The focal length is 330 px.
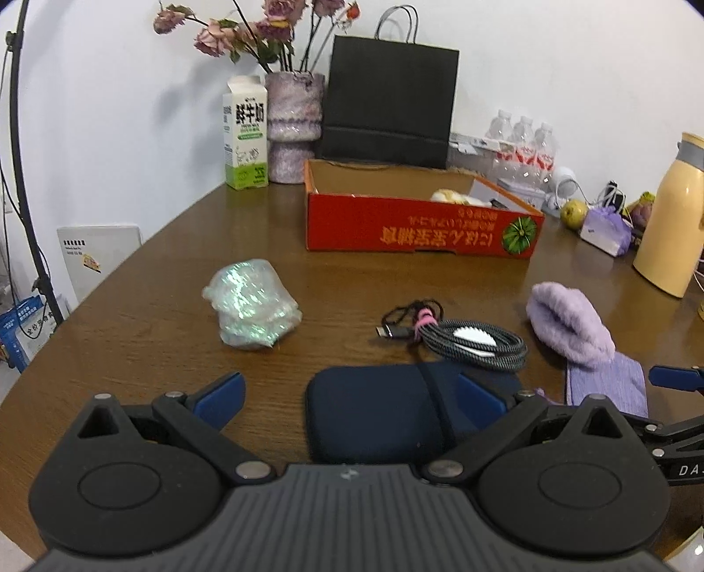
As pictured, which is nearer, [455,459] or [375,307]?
[455,459]

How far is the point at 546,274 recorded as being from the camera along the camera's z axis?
39.8 cm

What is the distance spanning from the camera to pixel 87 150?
2.254ft

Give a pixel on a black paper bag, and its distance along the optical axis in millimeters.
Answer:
(390, 106), 570 millimeters

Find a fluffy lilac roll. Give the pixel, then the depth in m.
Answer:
(568, 324), 0.239 m

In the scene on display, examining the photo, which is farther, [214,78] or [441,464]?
[214,78]

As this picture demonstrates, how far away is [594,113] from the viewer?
1.972 ft

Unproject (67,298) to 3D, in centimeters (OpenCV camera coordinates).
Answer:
(-116.2, 2.1, 97.6)

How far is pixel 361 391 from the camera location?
17.9 centimetres

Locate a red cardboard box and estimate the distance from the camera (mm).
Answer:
[418, 225], 384 mm

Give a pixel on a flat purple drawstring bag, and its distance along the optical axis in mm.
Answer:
(607,383), 218 mm

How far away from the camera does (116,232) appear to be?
83.0 cm

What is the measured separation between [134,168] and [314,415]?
917mm

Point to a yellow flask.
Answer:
(673, 220)

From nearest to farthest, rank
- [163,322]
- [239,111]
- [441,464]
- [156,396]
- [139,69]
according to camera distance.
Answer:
1. [441,464]
2. [156,396]
3. [163,322]
4. [239,111]
5. [139,69]

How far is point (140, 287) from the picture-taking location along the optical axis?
29.7 cm

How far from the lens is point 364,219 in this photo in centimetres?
37.1

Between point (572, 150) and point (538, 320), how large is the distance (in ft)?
2.295

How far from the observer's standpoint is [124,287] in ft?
0.965

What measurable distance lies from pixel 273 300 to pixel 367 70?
545 millimetres

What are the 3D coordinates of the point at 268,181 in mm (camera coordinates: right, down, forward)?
(-177, -240, 667)

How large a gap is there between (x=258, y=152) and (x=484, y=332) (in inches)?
21.58

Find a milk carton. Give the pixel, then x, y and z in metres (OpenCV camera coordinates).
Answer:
(245, 137), at (-0.202, -0.301, 0.562)
